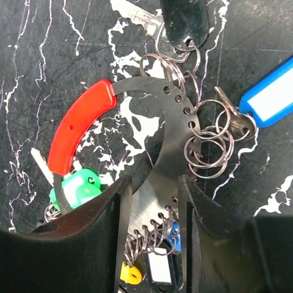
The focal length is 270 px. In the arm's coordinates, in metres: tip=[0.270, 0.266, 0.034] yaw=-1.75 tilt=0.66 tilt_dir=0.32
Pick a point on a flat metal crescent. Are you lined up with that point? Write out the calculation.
Flat metal crescent: pixel (166, 139)
Going straight down, the gripper lands at: (162, 171)
Offset right in the image: about 0.002 m
Offset up in the image: about 0.019 m
Image right, in the arm's axes = (cos(yaw), sin(yaw)) = (cos(-1.75), sin(-1.75)) = (-0.178, -0.984)
Image up, in the arm's axes = (-sin(yaw), cos(yaw)) = (0.984, -0.178)
Move = offset right * image right + offset up * image up = 0.002 * (-0.178, -0.984) + 0.019 * (0.984, -0.178) = (0.018, -0.005) m
Target = tip + move = (0.270, 0.266) + (0.018, -0.005) = (0.288, 0.261) m
Length of the move = sqrt(0.018^2 + (-0.005)^2) = 0.019 m
Lined up (within 0.02 m)? 0.019 < 0.02, so yes
